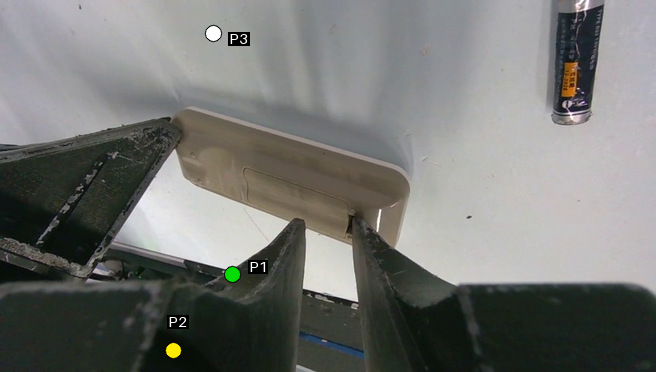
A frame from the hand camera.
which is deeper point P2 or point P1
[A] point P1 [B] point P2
[A] point P1
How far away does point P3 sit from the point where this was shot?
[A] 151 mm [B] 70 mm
[A] 151 mm
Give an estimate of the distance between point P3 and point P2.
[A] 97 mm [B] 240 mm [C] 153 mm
[C] 153 mm
